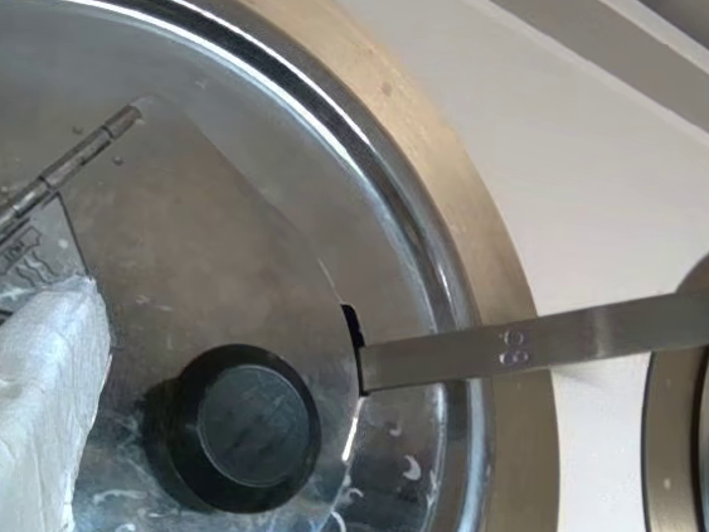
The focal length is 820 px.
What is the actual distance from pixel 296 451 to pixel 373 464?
0.127ft

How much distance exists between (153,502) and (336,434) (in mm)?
60

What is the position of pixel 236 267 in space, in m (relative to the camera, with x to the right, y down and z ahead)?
(-0.035, 0.001, 0.242)

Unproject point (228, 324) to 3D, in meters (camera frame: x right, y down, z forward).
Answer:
(-0.036, 0.017, 0.233)

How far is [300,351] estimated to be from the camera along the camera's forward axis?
242mm

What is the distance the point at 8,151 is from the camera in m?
0.216

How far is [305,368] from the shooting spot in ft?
0.787

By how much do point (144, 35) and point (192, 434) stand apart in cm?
12.4

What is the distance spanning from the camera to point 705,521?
317 millimetres

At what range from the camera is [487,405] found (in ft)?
0.878

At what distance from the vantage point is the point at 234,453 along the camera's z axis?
198mm

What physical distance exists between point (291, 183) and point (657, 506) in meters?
0.188

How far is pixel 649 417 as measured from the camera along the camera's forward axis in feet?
1.070

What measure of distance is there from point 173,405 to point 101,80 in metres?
0.097

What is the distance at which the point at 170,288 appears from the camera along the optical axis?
8.95 inches

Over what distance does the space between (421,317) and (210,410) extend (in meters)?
0.096

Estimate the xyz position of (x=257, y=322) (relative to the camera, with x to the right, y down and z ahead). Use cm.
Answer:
(-2.8, 1.7, 23.8)

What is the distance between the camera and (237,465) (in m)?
0.198
